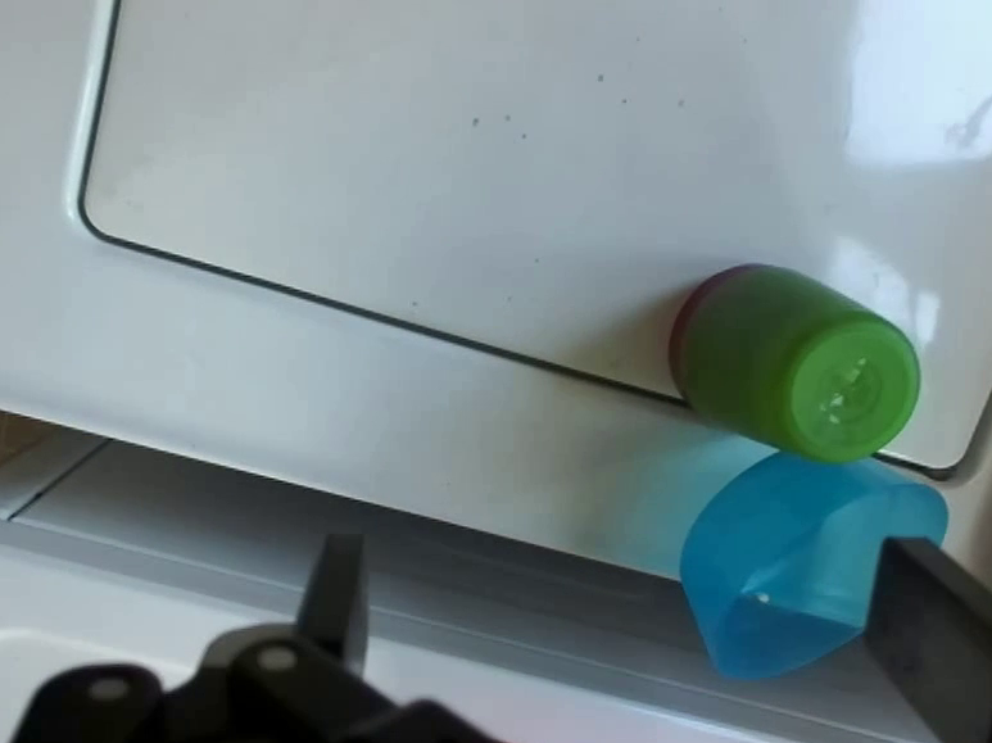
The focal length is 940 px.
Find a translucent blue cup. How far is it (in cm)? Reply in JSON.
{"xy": [782, 549], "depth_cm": 37.0}
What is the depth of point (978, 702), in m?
0.128
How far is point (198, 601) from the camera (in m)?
0.454
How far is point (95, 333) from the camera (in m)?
0.420
